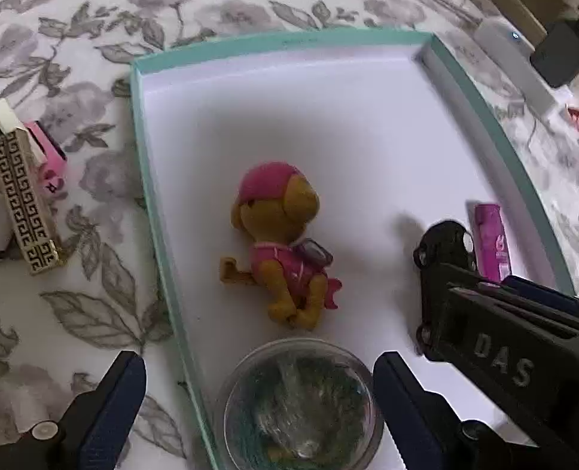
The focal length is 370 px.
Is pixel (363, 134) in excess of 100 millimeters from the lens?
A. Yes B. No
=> A
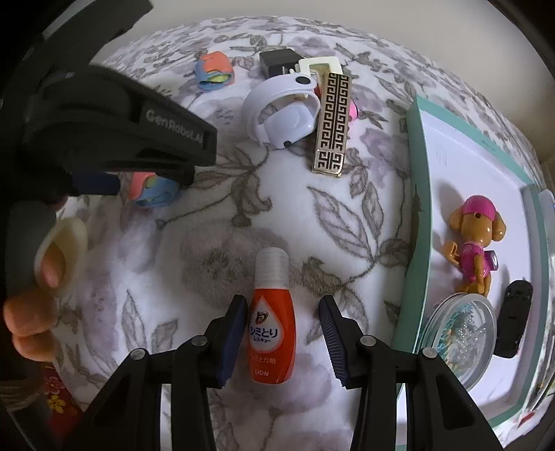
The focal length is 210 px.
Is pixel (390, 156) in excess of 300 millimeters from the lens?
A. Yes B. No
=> B
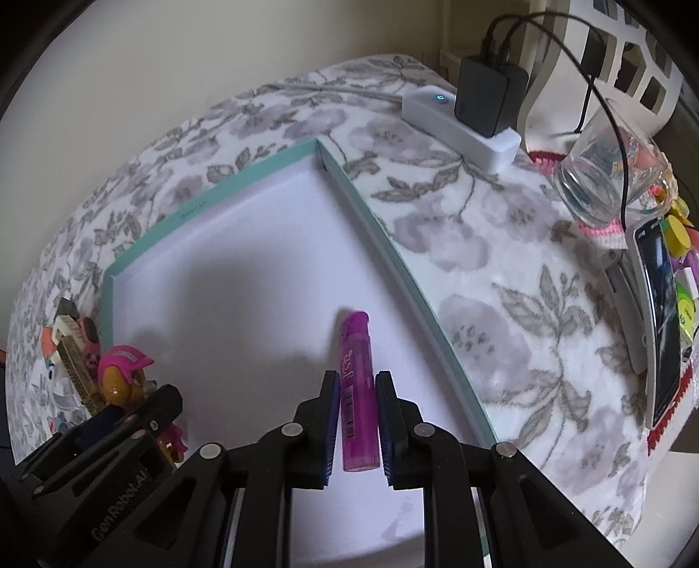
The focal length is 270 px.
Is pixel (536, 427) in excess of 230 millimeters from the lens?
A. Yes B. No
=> B
